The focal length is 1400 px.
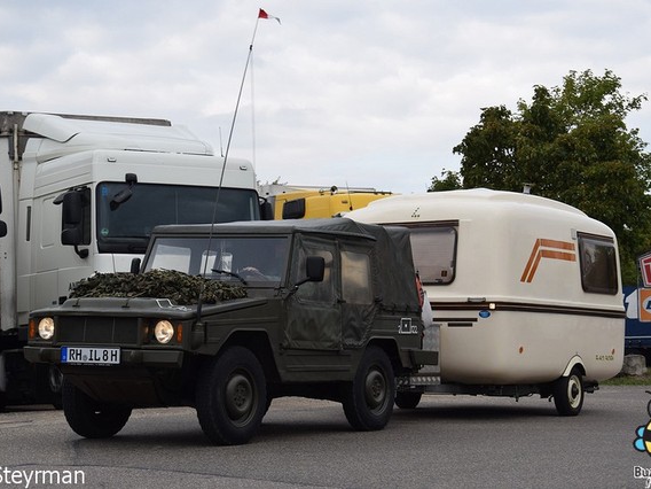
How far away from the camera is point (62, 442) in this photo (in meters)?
12.7

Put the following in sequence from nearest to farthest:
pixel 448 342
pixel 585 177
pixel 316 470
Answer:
pixel 316 470, pixel 448 342, pixel 585 177

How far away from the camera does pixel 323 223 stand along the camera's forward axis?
14.3 meters

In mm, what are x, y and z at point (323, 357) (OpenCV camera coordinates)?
(-17, 1099, 13649)

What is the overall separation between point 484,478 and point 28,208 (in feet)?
33.0

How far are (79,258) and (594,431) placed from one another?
21.6 feet

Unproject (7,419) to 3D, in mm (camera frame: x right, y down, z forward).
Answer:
(-3820, 2099, 16853)

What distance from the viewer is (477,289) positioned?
1682 cm

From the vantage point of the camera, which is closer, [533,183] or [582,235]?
[582,235]

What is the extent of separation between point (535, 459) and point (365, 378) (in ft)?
9.86

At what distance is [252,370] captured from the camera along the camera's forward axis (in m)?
12.6

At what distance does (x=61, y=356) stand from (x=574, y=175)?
3475 cm

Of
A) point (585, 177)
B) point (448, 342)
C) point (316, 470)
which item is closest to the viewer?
point (316, 470)

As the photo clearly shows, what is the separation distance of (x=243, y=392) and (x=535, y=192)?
3495cm

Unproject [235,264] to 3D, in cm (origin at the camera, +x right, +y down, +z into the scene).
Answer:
(-87, 19, 1362)

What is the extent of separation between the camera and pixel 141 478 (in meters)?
9.91

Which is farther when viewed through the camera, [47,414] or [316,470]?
[47,414]

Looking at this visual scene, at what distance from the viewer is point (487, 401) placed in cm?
2170

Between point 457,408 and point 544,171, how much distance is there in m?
27.5

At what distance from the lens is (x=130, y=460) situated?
11.1 meters

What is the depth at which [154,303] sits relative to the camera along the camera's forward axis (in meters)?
12.1

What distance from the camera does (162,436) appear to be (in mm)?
13582

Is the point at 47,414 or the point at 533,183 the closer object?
the point at 47,414
